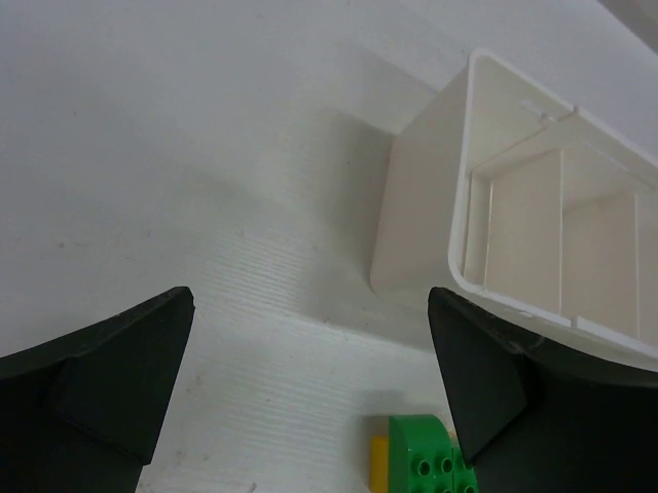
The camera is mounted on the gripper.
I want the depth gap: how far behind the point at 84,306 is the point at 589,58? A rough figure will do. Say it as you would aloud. Twenty-seven centimetres
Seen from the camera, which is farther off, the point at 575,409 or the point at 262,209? The point at 262,209
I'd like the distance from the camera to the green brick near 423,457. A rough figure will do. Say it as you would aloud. Twenty-two centimetres
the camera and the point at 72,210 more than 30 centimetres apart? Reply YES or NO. NO
